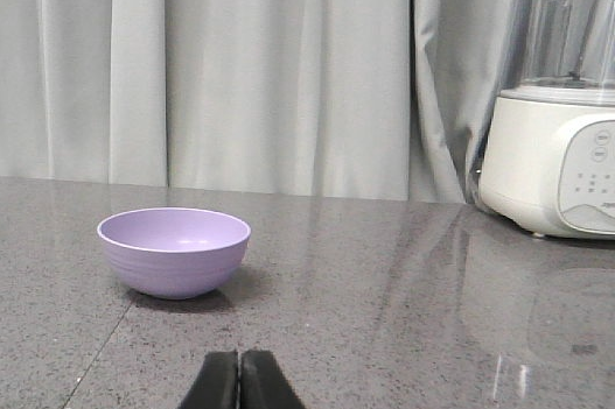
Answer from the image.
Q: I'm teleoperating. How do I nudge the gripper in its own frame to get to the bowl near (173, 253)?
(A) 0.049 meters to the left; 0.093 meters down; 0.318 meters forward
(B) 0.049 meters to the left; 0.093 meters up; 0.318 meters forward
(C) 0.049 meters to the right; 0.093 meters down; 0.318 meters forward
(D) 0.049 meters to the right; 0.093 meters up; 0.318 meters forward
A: A
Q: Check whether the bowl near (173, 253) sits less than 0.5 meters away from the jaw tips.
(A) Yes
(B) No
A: A
